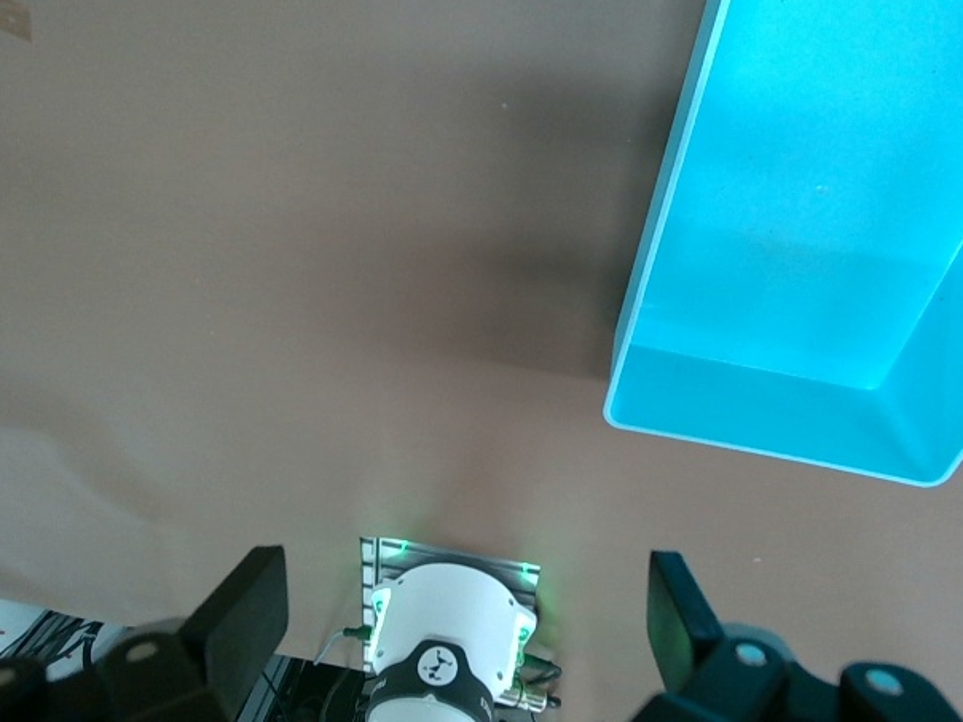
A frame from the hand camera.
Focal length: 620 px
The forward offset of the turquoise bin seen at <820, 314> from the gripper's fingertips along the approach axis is 31.3 cm.
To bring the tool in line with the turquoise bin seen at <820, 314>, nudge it right.
